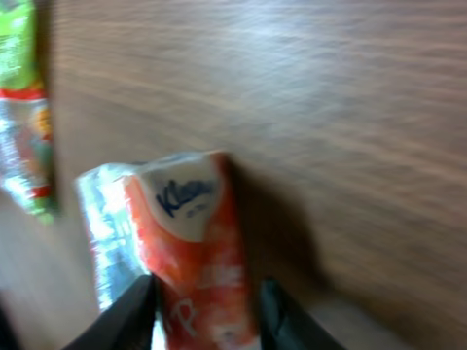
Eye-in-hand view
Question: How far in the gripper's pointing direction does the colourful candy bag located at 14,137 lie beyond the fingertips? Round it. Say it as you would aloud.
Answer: fifteen centimetres

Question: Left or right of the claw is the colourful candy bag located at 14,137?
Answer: left

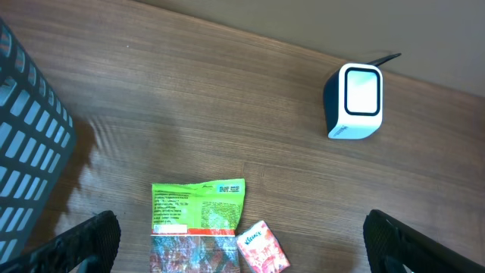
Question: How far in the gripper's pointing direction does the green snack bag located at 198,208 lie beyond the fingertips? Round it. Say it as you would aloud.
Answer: twenty-one centimetres

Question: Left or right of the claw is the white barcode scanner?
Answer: right

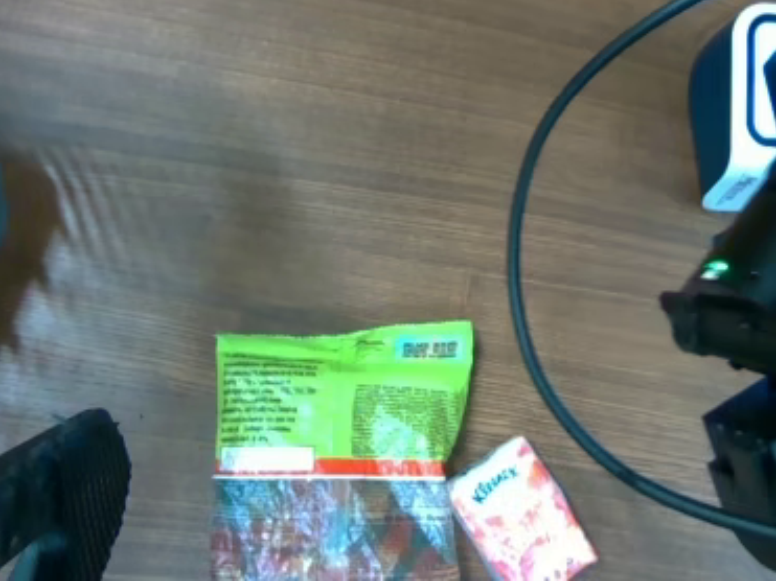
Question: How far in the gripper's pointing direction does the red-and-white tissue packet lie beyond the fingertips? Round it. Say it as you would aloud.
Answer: eighteen centimetres

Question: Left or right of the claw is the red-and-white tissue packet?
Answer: right

